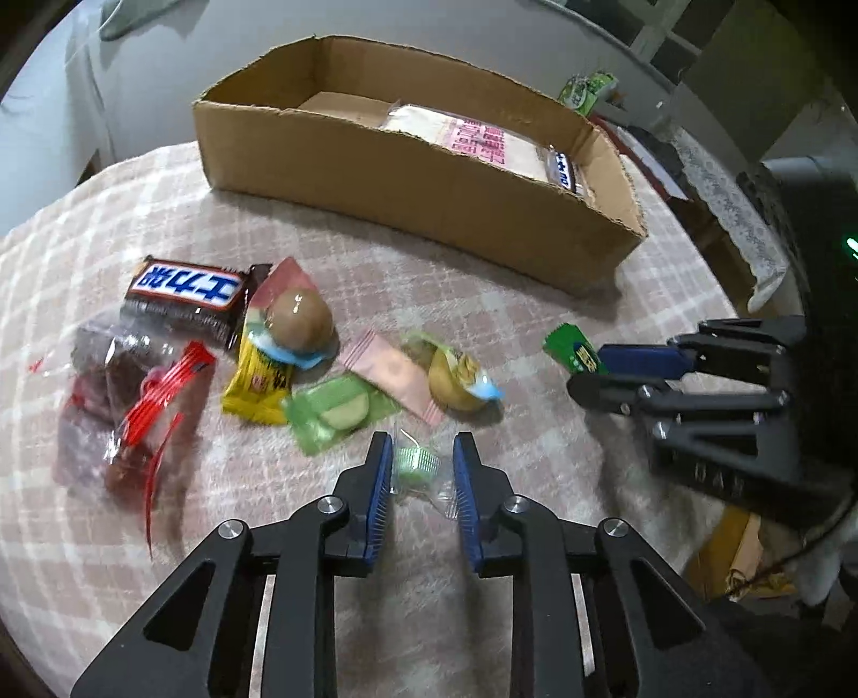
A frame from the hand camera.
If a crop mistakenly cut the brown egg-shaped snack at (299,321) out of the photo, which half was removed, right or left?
left
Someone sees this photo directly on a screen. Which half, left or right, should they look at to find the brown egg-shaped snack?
left
